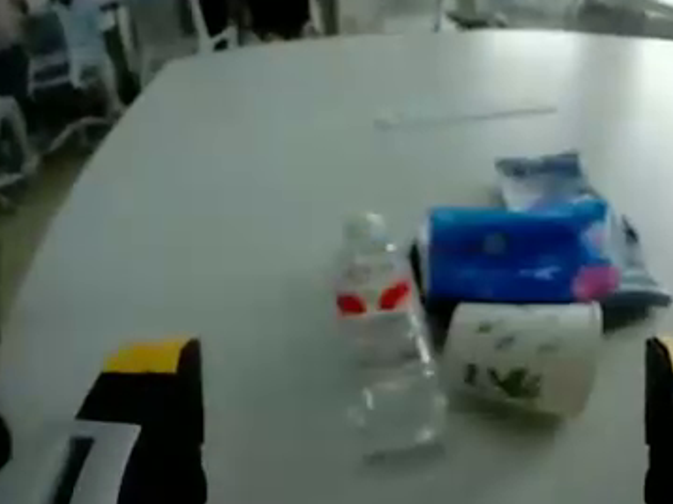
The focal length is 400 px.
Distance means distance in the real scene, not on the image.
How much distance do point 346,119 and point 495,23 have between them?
2340 millimetres

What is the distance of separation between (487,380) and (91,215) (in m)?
0.439

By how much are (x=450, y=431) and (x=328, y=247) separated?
0.186 m

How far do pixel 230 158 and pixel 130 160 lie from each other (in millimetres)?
163

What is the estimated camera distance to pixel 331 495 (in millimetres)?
191

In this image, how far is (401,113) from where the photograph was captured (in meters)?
0.543

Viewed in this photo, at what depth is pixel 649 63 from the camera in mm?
773

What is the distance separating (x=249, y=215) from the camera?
38.7 cm

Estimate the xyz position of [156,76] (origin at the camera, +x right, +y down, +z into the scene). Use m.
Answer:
(-0.455, -0.390, 0.830)

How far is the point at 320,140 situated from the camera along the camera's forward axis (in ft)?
1.634

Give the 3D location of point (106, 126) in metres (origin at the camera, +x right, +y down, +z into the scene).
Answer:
(-1.736, -0.790, 2.478)

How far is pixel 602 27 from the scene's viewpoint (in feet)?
6.045

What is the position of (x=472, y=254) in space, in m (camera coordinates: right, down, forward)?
(0.090, 0.003, 0.256)

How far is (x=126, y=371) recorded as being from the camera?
9.4cm

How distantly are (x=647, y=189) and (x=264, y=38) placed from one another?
2579 millimetres

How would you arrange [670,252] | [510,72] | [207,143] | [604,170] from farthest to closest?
[510,72], [207,143], [604,170], [670,252]

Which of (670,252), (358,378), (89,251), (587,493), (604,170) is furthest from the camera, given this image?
(604,170)

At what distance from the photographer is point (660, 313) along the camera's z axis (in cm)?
23.5

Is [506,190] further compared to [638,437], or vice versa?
[506,190]

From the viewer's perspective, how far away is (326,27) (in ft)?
8.730

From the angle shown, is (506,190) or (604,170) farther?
(604,170)

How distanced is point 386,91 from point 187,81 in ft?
1.453

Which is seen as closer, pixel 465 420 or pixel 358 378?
pixel 465 420
